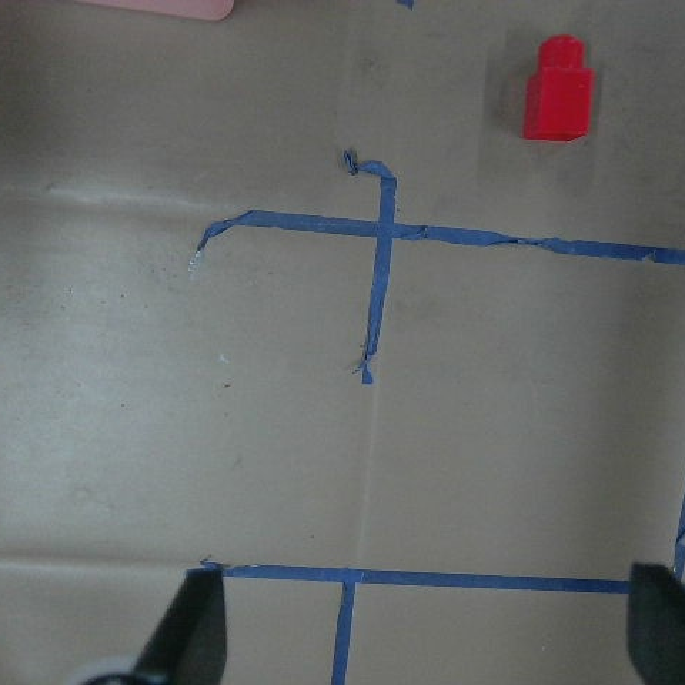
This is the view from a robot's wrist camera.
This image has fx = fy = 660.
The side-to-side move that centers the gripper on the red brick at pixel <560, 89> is 96 millimetres to the right.
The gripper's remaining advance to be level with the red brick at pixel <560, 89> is 249 millimetres.
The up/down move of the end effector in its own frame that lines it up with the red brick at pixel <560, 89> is 179 millimetres up.
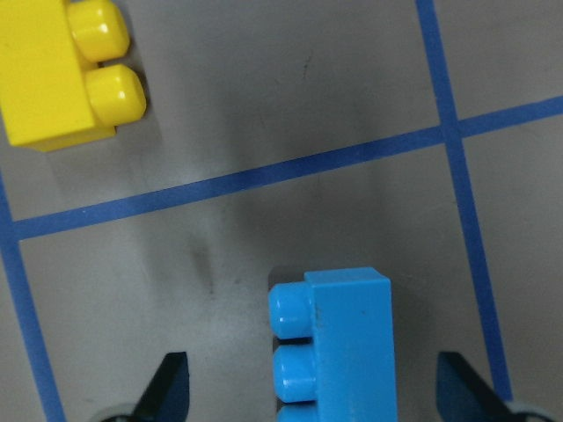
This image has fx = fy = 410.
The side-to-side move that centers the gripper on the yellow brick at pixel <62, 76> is 109 millimetres to the left.
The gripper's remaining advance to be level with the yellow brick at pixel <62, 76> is 29 millimetres.
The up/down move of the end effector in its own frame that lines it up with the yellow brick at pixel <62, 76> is 114 millimetres up.
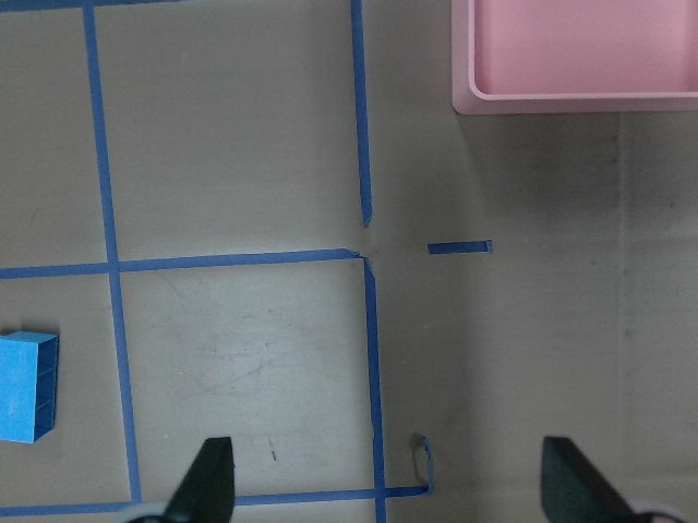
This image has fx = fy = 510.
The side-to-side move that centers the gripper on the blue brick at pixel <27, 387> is 306 millimetres to the left.
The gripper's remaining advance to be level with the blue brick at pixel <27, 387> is 283 millimetres.
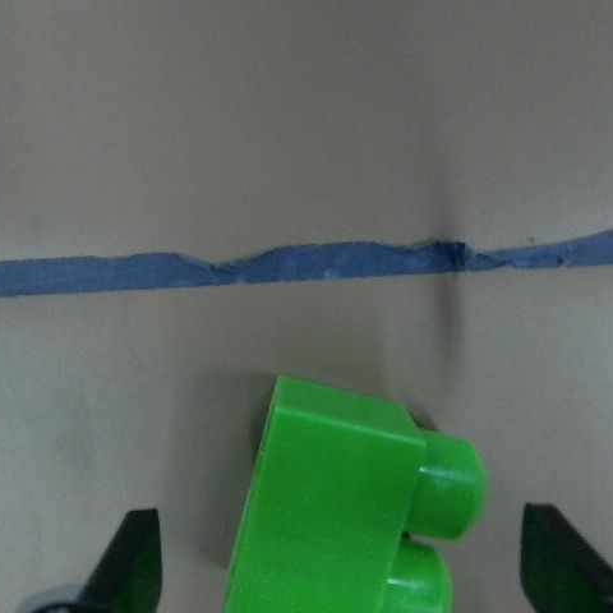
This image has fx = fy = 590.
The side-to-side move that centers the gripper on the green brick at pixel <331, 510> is 3 millimetres to the left.
